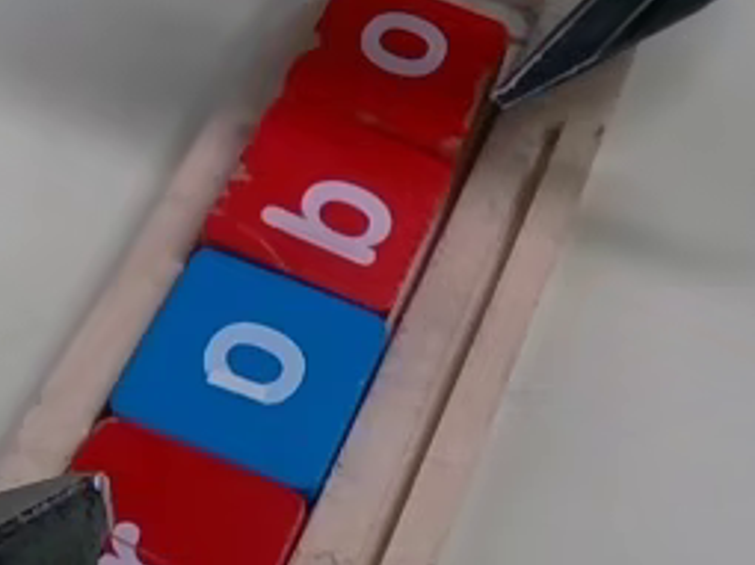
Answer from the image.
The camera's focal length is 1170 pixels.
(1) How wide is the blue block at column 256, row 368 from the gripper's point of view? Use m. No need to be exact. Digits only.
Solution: 0.03
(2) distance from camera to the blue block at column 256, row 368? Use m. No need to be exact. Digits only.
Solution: 0.17
